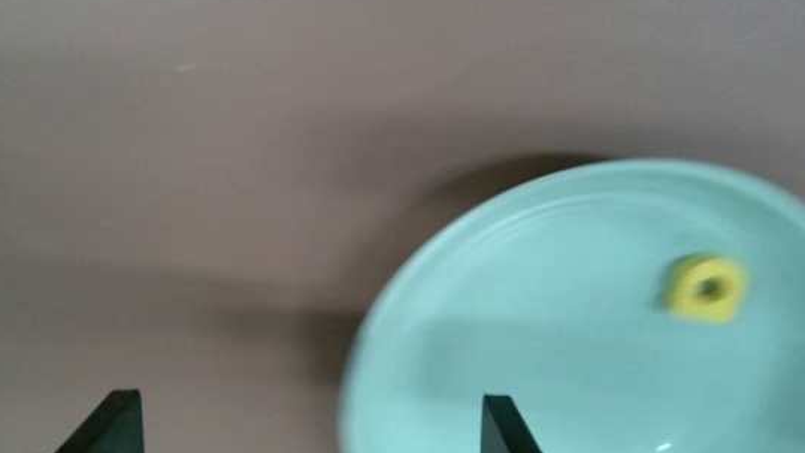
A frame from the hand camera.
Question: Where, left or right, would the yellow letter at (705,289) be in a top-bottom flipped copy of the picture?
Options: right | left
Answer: right

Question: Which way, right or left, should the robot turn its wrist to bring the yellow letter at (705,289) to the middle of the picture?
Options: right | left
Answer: right

